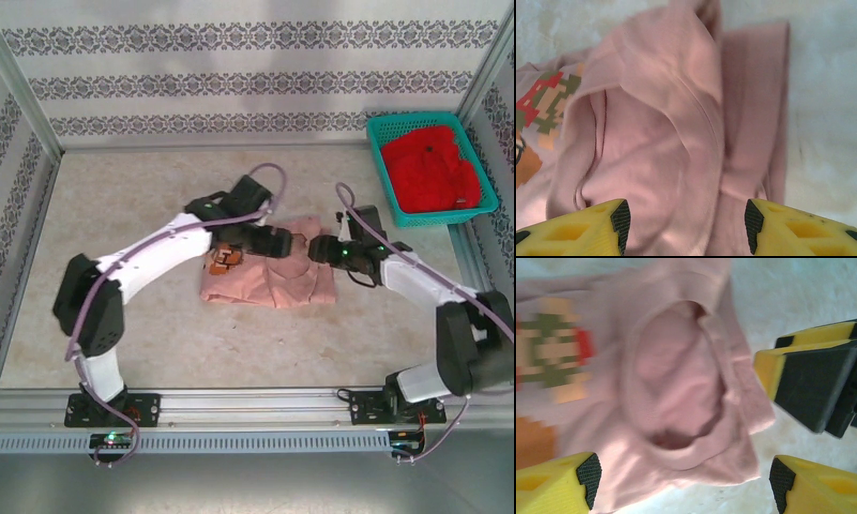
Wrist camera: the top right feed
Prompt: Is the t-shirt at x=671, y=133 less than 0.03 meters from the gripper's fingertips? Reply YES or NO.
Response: NO

